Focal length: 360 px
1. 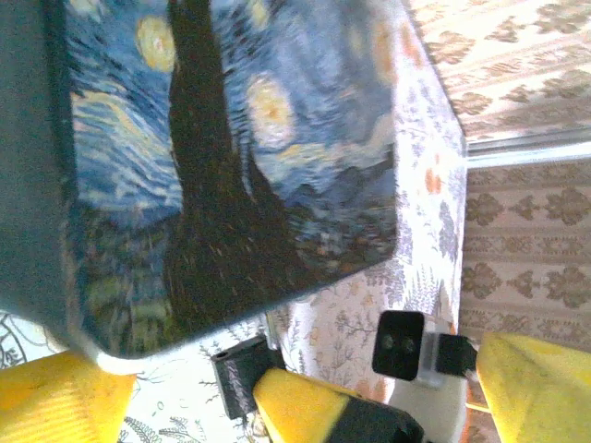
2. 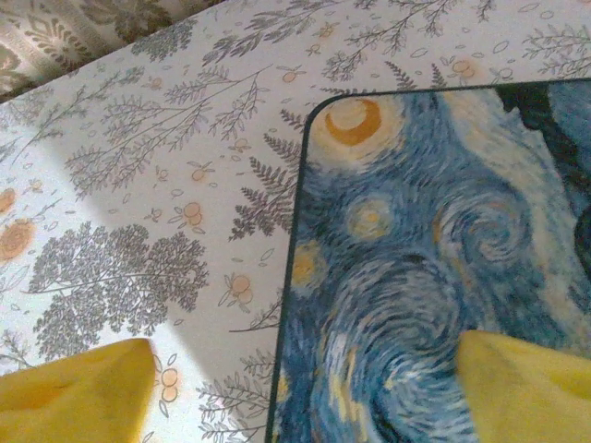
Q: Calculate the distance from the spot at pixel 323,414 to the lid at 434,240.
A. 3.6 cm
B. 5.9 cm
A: B.
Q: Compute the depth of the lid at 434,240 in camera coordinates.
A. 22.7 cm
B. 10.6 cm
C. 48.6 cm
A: B.
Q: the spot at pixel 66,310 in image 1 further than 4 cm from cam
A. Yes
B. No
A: A.
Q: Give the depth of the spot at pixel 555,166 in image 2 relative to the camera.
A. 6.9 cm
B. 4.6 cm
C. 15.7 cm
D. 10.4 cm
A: D.
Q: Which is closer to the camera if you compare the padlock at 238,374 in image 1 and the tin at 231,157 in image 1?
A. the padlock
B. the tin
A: B.
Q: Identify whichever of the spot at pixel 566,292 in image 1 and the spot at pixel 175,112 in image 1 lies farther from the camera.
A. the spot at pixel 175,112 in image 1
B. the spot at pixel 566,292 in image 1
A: B.
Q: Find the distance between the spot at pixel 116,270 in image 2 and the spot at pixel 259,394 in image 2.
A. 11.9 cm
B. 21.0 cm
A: A.
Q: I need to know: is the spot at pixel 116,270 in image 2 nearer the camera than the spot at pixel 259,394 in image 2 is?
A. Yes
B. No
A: B.
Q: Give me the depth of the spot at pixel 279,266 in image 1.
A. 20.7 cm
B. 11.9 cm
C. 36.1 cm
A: B.
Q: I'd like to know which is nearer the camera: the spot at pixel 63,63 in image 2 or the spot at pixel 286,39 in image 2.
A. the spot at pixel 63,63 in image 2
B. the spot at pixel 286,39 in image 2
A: B.
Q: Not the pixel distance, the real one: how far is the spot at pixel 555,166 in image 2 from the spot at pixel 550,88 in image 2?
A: 2.8 cm
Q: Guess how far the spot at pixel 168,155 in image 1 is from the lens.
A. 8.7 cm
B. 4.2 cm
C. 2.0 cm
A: A.
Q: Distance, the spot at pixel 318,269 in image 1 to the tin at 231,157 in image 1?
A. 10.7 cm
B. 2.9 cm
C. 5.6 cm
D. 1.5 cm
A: C.
